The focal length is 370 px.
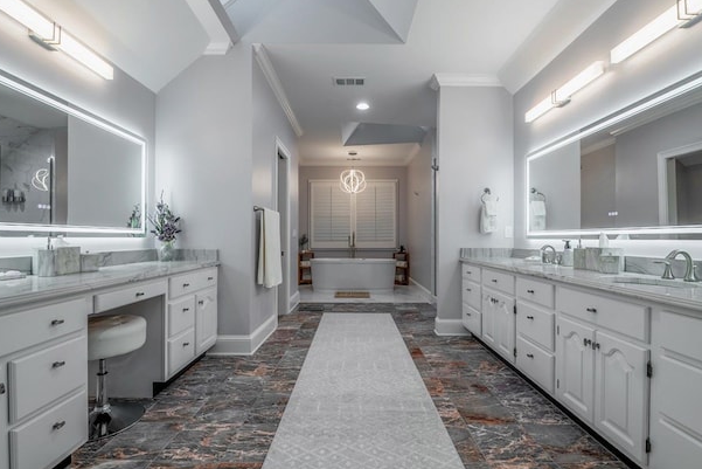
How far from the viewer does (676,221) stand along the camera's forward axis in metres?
1.92

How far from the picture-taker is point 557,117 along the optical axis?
10.0 ft

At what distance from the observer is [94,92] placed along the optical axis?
252cm

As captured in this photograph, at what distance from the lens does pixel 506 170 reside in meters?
3.78

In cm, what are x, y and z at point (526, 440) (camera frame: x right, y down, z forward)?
(86, 101, 178)

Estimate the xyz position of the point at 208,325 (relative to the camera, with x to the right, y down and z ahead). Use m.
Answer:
(-1.13, 0.72, 2.91)

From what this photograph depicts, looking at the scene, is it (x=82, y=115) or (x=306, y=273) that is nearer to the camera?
(x=82, y=115)

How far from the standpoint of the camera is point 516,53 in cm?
326

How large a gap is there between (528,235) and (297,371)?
2.46 meters

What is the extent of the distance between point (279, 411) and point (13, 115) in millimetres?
2119

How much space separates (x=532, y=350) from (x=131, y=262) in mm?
2948

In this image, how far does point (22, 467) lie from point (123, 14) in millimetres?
2523

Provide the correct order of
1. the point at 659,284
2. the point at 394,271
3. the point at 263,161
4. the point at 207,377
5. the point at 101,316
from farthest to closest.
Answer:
the point at 394,271, the point at 263,161, the point at 207,377, the point at 101,316, the point at 659,284

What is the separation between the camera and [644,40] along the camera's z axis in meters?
2.05

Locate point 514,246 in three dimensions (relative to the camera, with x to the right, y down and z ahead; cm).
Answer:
(169, 12, 376)

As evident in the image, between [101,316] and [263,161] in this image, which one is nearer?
[101,316]

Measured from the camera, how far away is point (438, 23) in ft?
9.48

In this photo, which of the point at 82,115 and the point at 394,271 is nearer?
the point at 82,115

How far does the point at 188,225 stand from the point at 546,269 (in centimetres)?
279

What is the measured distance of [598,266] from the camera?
2.22 m

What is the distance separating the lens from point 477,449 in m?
1.69

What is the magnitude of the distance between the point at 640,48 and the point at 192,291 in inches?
128

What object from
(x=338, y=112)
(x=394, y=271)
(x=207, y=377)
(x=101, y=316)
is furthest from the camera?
(x=394, y=271)
